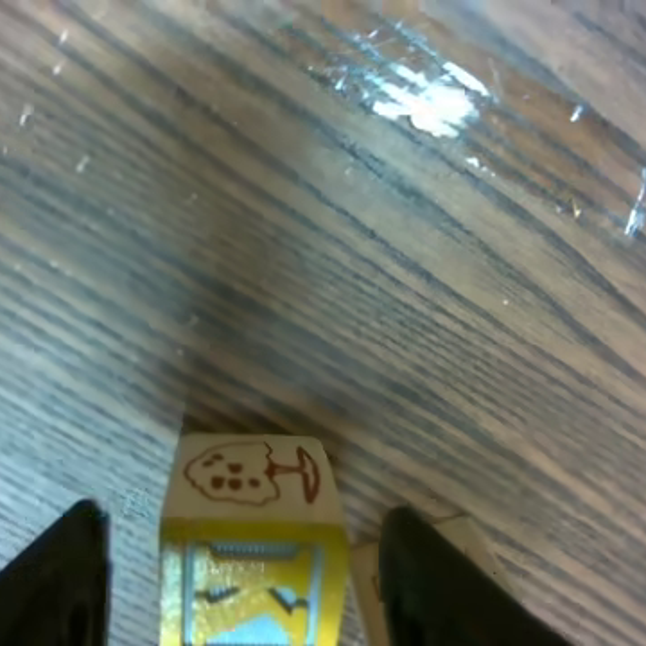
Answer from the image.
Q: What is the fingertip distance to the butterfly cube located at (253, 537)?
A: The butterfly cube located at (253, 537) is 0.002 m away.
